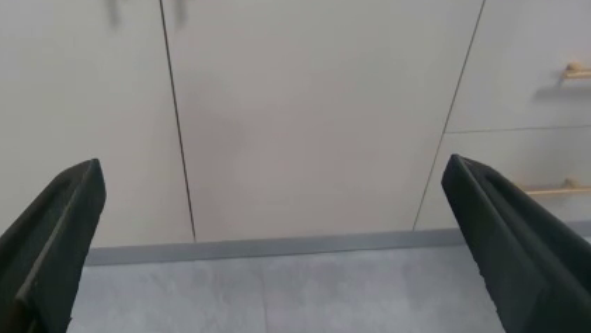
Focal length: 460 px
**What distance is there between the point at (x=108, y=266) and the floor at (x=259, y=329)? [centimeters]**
34.0 centimeters

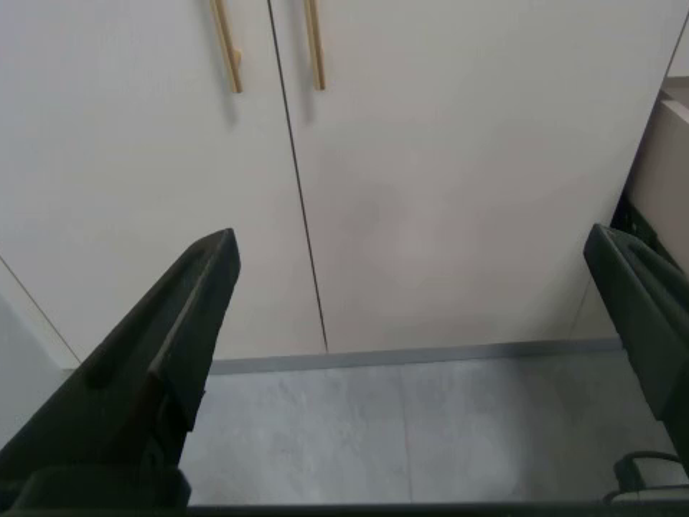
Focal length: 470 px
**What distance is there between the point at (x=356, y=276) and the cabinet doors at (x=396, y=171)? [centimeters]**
17.7 centimeters

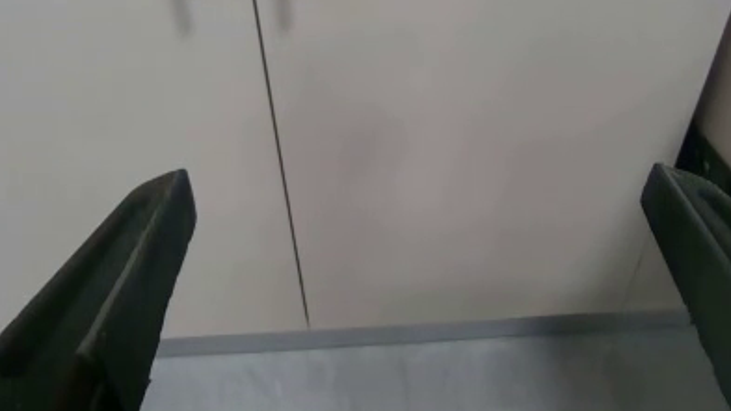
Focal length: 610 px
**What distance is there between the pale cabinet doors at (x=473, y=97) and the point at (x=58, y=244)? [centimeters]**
45.8 centimeters

